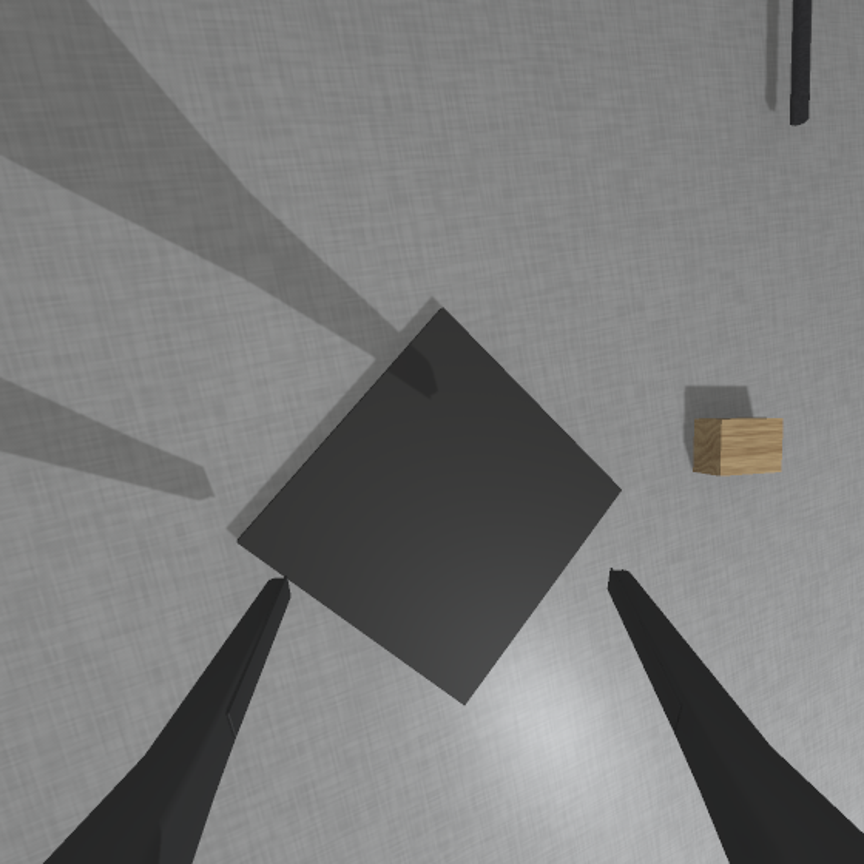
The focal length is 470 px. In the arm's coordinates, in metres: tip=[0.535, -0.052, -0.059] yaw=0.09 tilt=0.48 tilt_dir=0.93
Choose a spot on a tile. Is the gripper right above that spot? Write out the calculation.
Tile: at (437, 509)
Going straight down, the gripper lands at: (411, 544)
Error right in the image ≈ 0.010 m
Error up in the image ≈ 0.011 m
Image right, in the arm's axes = (cos(yaw), sin(yaw)) = (cos(0.09), sin(0.09)) = (0.996, 0.090)
Image up, in the arm's axes = (-sin(yaw), cos(yaw)) = (-0.090, 0.996)
Move = error right × image right + error up × image up = 0.010 × (0.996, 0.090) + 0.011 × (-0.090, 0.996) = (0.009, 0.012) m
Target = tip + move = (0.535, -0.052) + (0.009, 0.012) = (0.544, -0.040) m
Distance to move = √(0.009² + 0.012²) = 0.015 m
Lined up (within 0.02 m)? 0.015 < 0.02, so yes
